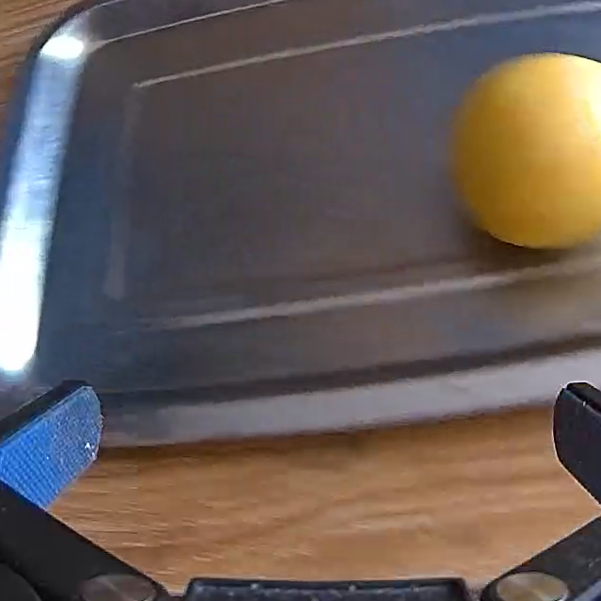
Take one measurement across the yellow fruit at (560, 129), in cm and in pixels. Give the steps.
Real size ≈ 5.3 cm
Opposite edges: (560, 55), (560, 247)
Size in the image = 247 - 55 = 192 px
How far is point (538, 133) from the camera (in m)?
0.17
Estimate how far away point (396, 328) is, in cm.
20.8
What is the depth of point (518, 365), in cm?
17.8
